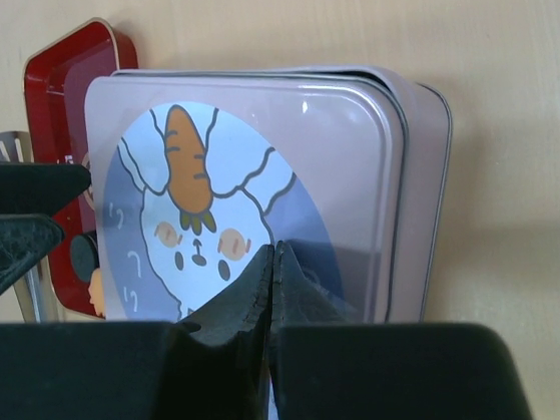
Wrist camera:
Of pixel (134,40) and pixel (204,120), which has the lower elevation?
pixel (134,40)
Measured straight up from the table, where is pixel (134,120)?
0.07 meters
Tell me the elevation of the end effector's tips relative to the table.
0.07 meters
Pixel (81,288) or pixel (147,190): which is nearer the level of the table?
pixel (81,288)
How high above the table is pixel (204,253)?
0.06 meters
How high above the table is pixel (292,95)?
0.07 meters
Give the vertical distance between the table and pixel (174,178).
0.07 meters
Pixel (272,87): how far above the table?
0.07 meters
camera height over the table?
0.18 meters
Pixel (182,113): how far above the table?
0.07 meters
